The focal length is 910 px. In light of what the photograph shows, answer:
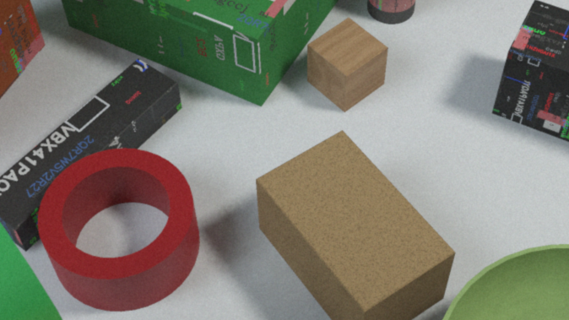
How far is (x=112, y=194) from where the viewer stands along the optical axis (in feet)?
2.26

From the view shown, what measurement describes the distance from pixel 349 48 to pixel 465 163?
0.427 feet

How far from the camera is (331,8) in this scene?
81.7 centimetres

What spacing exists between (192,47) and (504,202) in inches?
10.91

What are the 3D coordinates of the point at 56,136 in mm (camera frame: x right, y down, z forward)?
(-175, -18, 699)

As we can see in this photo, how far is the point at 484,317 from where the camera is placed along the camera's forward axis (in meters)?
0.61

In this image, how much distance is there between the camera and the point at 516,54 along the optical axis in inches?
26.91

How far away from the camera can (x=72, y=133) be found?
70.0 centimetres

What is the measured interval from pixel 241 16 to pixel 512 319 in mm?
301

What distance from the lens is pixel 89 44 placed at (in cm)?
80.0

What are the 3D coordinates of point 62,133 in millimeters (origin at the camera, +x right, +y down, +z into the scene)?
(-171, -20, 700)

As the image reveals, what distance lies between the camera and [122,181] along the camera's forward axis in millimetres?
679

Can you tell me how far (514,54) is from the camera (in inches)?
26.95
